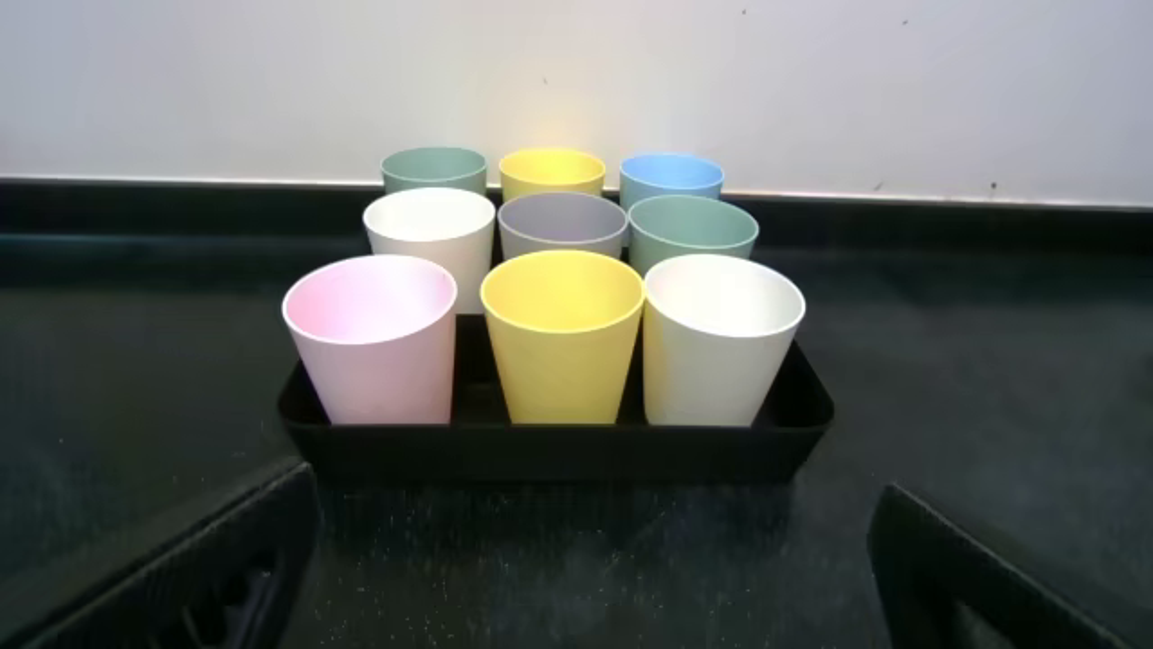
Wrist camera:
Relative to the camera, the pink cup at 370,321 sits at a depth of 300 millimetres.
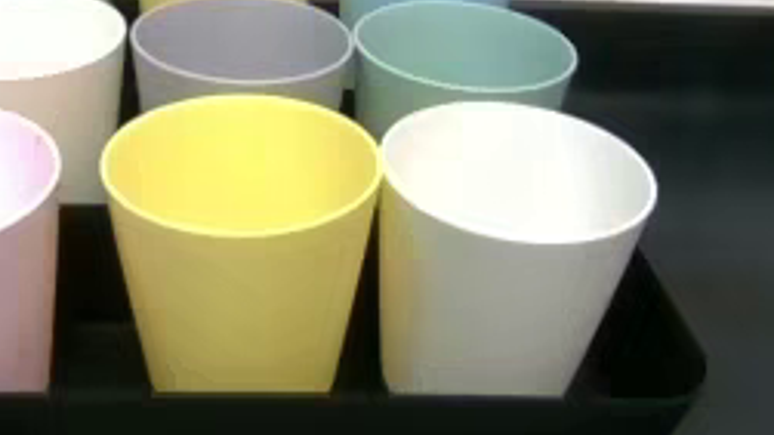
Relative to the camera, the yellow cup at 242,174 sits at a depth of 307 millimetres.
